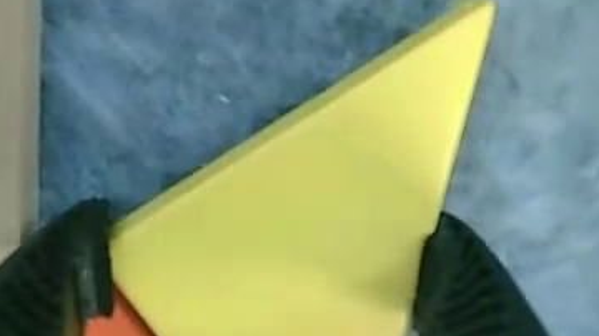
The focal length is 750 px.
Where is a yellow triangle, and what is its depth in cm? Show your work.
Pixel: (270, 268)
Edges: (178, 185), (420, 252)
Size in pixels = √((420 − 178)² + (252 − 185)²) = 251 px
Real size ≈ 3.9 cm
Depth = focal length × real size / size in pixels = 750 × 3.9 / 251 = 11.7 cm
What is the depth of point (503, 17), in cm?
12.6
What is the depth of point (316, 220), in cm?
11.7
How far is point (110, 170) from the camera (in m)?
0.139
